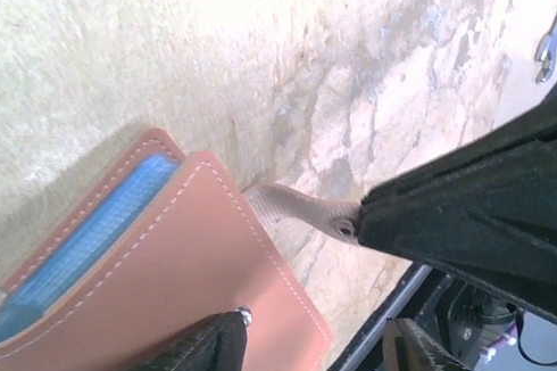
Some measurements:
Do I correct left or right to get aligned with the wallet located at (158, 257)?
Left
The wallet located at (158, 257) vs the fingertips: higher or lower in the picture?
Higher
